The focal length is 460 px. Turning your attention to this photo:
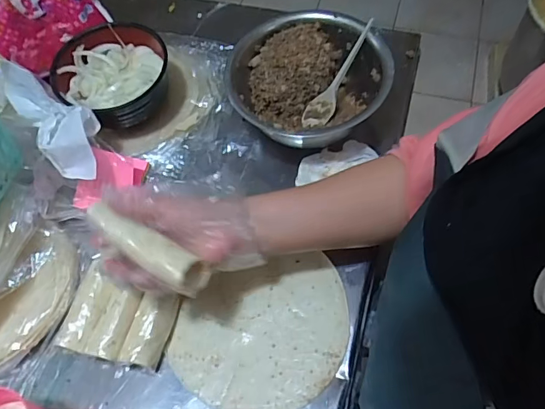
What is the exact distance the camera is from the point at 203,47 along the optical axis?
0.64 meters

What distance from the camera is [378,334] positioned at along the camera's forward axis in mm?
365

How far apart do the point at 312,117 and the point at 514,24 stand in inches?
56.05

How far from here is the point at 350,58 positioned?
0.58 meters

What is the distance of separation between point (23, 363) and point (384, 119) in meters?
0.51

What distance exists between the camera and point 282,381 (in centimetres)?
44.8

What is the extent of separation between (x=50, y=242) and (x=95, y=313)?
0.336ft

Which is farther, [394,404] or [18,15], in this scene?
[18,15]

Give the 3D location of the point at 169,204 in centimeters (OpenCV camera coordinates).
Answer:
(-9.3, 0.0, 41.2)

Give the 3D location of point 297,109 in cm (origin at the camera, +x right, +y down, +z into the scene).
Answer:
(3.2, -12.4, 60.0)

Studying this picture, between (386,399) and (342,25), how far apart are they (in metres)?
0.45

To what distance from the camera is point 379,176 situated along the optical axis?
445mm

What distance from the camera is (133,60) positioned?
0.60 m

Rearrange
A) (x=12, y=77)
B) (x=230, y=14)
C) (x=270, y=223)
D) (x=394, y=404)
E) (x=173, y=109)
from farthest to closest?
(x=230, y=14) > (x=173, y=109) > (x=12, y=77) > (x=270, y=223) > (x=394, y=404)

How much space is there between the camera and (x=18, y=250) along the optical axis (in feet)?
1.60

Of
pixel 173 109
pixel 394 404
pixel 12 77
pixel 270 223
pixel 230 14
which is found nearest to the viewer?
pixel 394 404

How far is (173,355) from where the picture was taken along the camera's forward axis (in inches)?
18.75

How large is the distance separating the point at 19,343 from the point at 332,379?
0.32 meters

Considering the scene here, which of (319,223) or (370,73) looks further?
(370,73)

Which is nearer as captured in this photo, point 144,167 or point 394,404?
point 394,404

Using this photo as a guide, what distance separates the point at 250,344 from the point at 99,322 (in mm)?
156

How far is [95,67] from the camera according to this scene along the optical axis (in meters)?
0.59

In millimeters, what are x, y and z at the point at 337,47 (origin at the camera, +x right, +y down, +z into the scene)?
(84, -205, 597)
